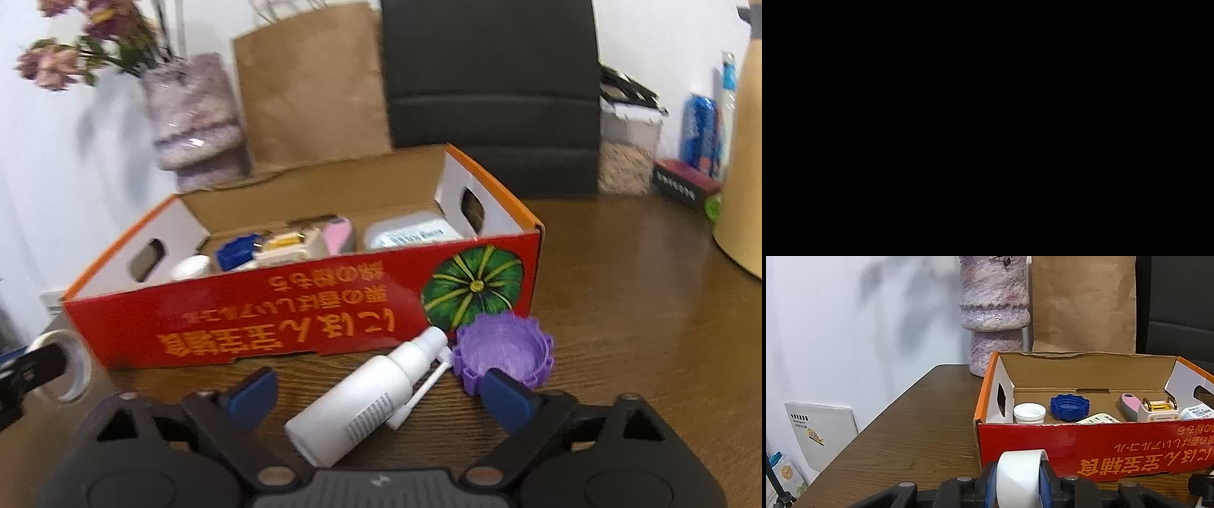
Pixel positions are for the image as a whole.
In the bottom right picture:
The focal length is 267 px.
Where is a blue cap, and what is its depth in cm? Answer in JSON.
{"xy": [1070, 406], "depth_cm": 35.5}
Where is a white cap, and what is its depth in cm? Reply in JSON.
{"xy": [1029, 412], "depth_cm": 34.6}
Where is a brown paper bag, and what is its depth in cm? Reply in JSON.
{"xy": [1082, 299], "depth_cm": 47.0}
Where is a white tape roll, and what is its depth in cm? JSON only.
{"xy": [1017, 480], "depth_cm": 12.4}
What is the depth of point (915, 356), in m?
0.636
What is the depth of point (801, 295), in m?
0.590
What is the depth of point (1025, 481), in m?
0.124
